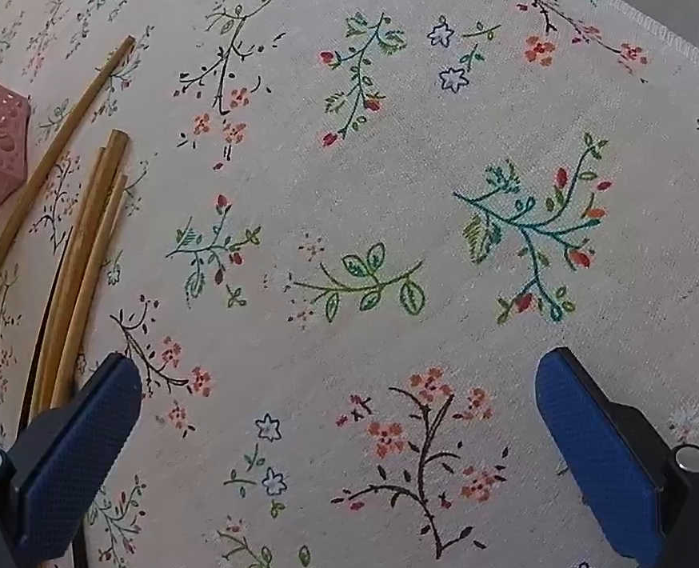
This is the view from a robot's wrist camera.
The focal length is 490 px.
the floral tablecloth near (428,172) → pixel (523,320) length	5.2 cm
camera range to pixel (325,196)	15.7 cm
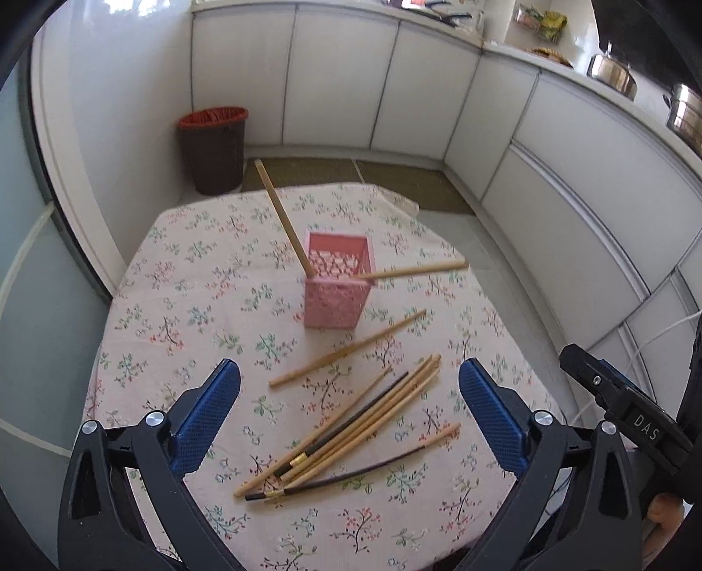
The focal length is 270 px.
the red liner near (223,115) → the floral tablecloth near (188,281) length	83.5 cm
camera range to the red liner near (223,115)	80.3 cm
